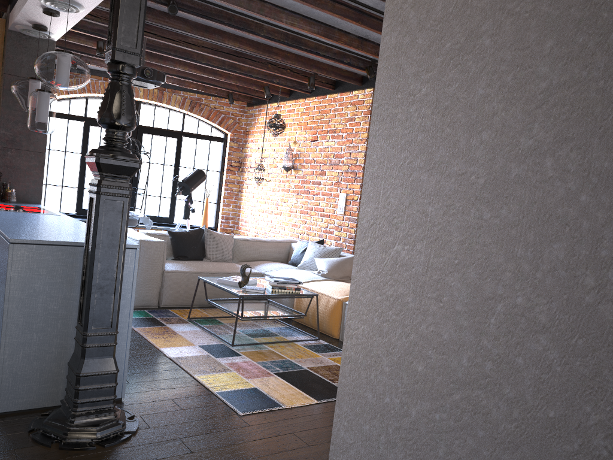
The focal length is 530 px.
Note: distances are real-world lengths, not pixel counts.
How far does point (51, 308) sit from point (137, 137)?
619 cm

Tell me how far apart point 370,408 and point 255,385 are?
2.61 meters

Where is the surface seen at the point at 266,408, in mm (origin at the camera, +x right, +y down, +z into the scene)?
(-224, 971, 2940)

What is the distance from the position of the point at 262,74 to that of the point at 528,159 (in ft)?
20.9

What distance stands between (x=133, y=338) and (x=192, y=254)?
5.99 ft

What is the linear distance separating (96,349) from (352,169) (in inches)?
175

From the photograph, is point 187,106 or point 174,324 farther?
point 187,106

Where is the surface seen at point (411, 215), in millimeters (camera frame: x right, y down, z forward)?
(149, -25, 752)

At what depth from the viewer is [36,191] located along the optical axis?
514 cm

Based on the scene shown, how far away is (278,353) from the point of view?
403 centimetres

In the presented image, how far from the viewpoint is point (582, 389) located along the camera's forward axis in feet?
1.80

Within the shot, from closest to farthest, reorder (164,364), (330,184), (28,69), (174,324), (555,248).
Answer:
(555,248)
(164,364)
(174,324)
(28,69)
(330,184)

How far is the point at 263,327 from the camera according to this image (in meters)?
4.75

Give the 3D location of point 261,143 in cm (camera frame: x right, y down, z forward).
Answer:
(-68, -138, 812)

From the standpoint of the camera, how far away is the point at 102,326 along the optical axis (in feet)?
7.93

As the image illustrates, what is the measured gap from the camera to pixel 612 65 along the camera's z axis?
1.78ft

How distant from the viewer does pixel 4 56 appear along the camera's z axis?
193 inches

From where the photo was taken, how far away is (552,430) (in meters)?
0.57

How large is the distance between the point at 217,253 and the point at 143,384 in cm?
283

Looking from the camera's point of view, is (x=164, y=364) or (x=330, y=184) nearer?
(x=164, y=364)

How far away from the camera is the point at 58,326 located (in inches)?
103

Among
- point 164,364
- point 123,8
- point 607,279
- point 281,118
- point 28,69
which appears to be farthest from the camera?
point 281,118

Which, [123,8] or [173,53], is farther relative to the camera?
[173,53]
